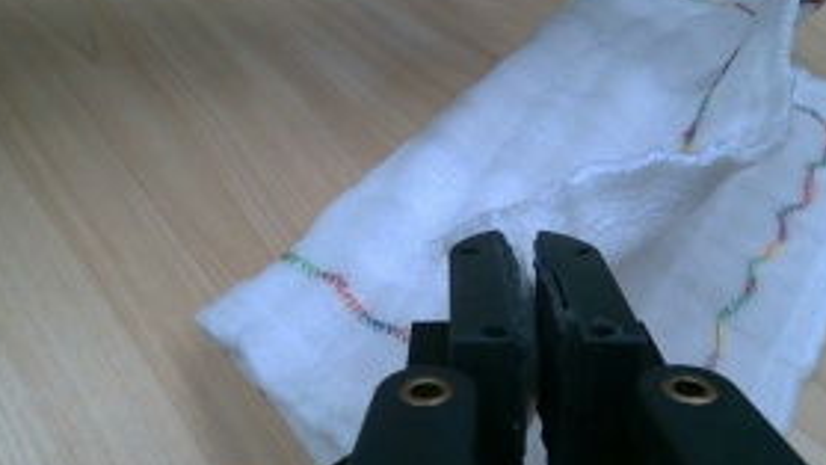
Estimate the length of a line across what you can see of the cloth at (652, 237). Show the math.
Actual span ≈ 15.9 cm
Opposite edges: (503, 61), (792, 402)
Span in pixels = √((792 − 503)² + (402 − 61)²) = 447 px
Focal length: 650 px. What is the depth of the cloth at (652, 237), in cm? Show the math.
Depth = focal length × actual span / span in pixels = 650 × 15.9 / 447 = 23.1 cm
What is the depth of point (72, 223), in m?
0.199
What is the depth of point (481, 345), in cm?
7.8
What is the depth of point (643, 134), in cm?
23.3
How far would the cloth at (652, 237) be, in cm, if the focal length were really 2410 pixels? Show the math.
Depth = focal length × actual span / span in pixels = 2410 × 15.9 / 447 = 85.7 cm
